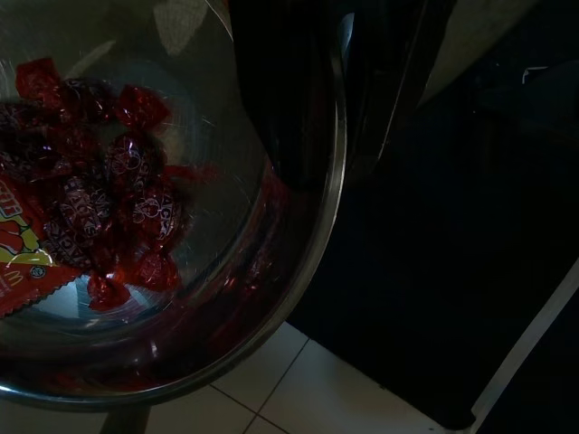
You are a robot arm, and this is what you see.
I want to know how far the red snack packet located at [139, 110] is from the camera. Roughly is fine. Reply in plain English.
14 cm or so.
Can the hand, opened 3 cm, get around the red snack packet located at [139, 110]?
Yes
